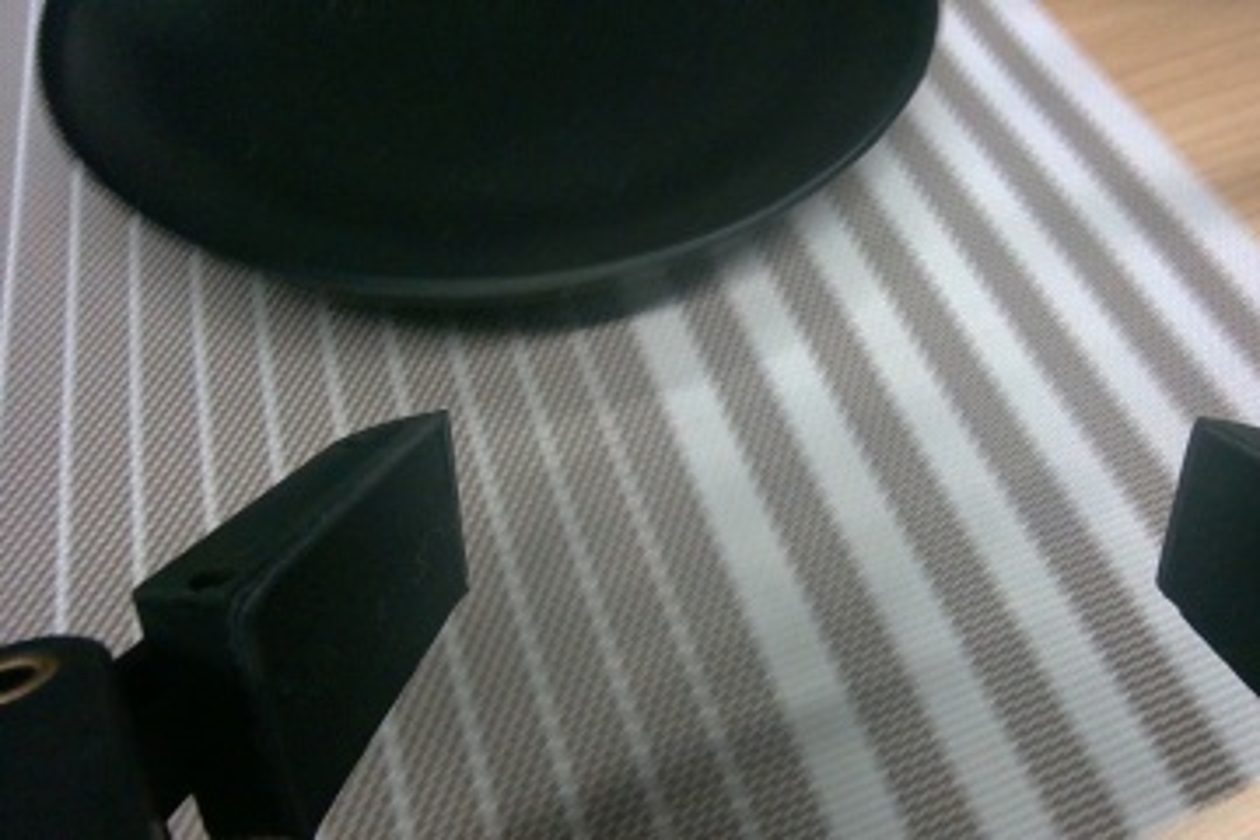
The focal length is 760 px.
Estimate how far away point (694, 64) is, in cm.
20.4
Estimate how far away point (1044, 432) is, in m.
0.16
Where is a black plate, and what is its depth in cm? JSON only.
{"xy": [446, 148], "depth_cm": 18.6}
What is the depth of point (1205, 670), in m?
0.13
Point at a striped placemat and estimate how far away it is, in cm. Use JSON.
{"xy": [817, 628], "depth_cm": 13.7}
